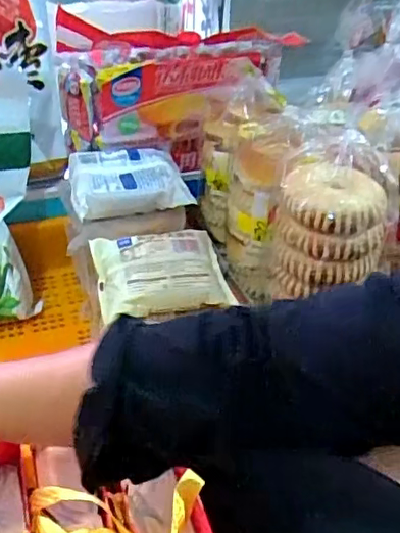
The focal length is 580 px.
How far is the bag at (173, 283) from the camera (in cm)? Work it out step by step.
Edge pixels: (96, 283), (221, 268)
Physical span ~ 15.9 cm
Apparent span = sqrt((221 - 96)**2 + (283 - 268)**2) = 126 px
Distance = focal length * physical span / apparent span = 580 * 15.9 / 126 = 73.2 cm
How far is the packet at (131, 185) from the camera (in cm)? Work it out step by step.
Edge pixels: (68, 202), (188, 187)
Physical span ~ 16.8 cm
Apparent span = sqrt((188 - 68)**2 + (202 - 187)**2) = 121 px
Distance = focal length * physical span / apparent span = 580 * 16.8 / 121 = 80.5 cm
